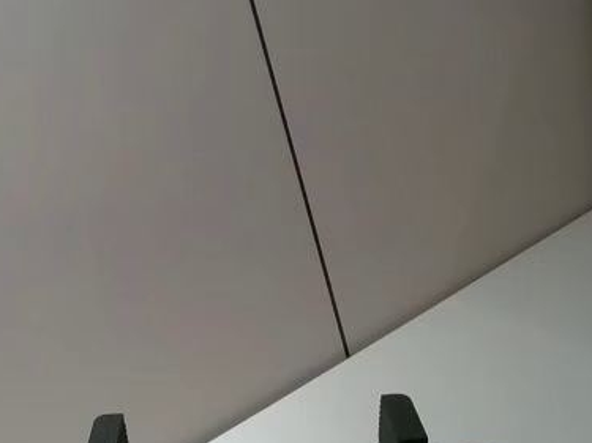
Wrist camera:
* **the point at 210,148 vs the point at 3,352 closest:** point at 3,352
* **real distance the point at 3,352 to the point at 305,429 (meters):** 0.25
* **the point at 149,442 depth (from camera) (meters):** 0.51
* **the point at 228,404 ↔ the point at 338,158 distance (meters):** 0.24
* **the point at 305,429 depth (from camera) (meters):** 0.52
* **depth order the point at 338,158 vs the point at 569,413 - farther:** point at 338,158
